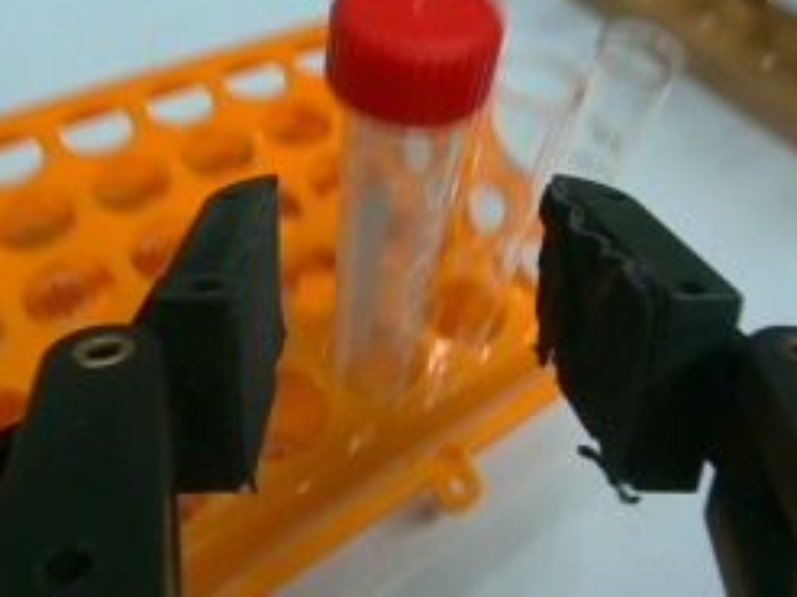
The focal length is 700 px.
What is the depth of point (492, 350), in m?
0.141
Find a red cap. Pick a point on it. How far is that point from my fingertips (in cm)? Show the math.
Where the fingertips would meet: at (408, 257), depth ≈ 11.4 cm
Red cap: at (417, 27), depth ≈ 7.6 cm
Ahead = object depth - fingertip depth = 7.6 - 11.4 = -3.8 cm
Right of the fingertips ≈ -0.2 cm
Down from the fingertips ≈ -2.8 cm
Straight-line distance = √(ahead² + right² + down²) = √((-3.8)² + (-0.2)² + (-2.8)²) = 4.7 cm
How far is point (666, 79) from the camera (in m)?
0.119
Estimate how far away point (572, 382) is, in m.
0.091
